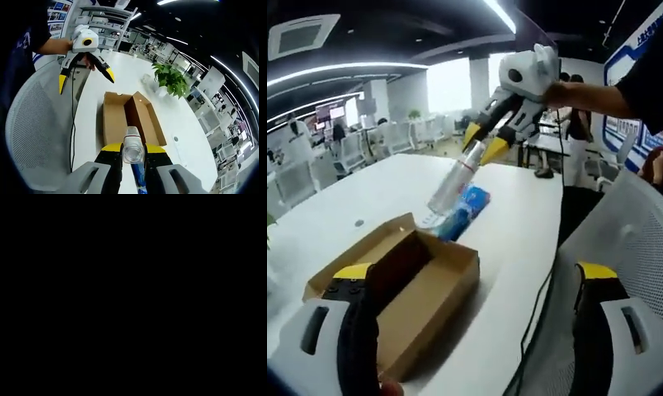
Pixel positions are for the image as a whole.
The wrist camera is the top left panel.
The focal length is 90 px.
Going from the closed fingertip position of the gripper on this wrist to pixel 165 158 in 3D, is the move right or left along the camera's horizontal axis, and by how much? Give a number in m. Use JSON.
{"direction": "right", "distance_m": 0.019}

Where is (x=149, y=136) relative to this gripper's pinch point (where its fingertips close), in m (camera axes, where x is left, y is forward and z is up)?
(-0.064, 0.254, -0.096)

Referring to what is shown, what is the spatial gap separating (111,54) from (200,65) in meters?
5.656

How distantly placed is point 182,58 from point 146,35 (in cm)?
321.5

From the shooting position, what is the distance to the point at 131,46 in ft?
7.554

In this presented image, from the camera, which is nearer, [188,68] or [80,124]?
[80,124]

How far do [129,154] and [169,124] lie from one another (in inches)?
21.57

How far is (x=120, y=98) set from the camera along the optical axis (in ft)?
1.544

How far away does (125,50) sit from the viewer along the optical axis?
228.2 centimetres

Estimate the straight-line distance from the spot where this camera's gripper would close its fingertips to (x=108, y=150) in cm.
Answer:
6.1

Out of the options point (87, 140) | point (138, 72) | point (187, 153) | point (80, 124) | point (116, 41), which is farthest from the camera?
point (116, 41)

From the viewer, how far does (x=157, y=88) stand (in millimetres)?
766

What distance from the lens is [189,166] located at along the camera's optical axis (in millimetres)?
359

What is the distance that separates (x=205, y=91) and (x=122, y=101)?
506.5 centimetres

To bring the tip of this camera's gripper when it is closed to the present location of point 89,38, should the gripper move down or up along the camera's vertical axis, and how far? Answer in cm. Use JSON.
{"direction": "up", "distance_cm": 22.1}

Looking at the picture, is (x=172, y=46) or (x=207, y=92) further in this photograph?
(x=172, y=46)

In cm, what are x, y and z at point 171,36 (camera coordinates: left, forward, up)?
(-254.0, 399.3, 456.0)

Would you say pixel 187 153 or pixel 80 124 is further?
pixel 187 153

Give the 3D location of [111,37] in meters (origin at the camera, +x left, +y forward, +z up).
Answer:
(0.593, 1.725, 1.781)

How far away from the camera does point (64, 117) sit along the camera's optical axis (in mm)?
291

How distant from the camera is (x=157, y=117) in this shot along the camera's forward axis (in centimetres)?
57.1

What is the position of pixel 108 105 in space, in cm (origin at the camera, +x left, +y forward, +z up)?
(14.5, 46.8, -0.9)

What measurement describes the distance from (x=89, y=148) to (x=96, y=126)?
110mm

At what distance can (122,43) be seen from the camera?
2.081 meters

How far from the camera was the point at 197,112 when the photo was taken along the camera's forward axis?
2275mm

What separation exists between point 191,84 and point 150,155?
18.967 ft

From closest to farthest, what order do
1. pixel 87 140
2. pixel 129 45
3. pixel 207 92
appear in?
pixel 87 140 < pixel 129 45 < pixel 207 92
